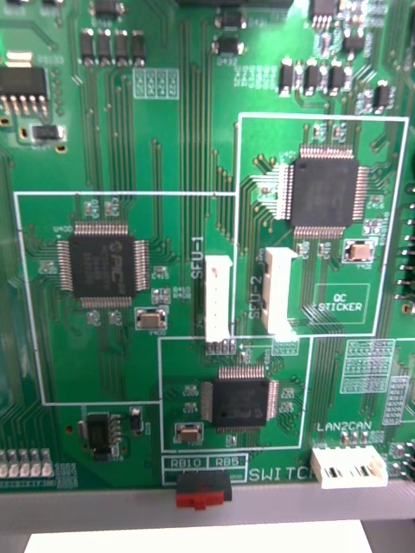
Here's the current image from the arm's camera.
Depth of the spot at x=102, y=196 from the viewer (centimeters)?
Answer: 5.0 cm.
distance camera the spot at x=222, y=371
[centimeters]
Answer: 5.9 cm.
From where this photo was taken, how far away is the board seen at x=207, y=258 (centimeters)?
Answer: 5.2 cm.
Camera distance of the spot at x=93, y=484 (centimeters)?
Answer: 6.4 cm.
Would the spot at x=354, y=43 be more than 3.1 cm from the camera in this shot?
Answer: Yes.
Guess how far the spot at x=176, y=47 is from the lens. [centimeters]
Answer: 4.5 cm.
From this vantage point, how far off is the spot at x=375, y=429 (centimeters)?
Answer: 6.4 cm.
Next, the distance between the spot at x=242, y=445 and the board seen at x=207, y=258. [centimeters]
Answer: 3.7 cm.
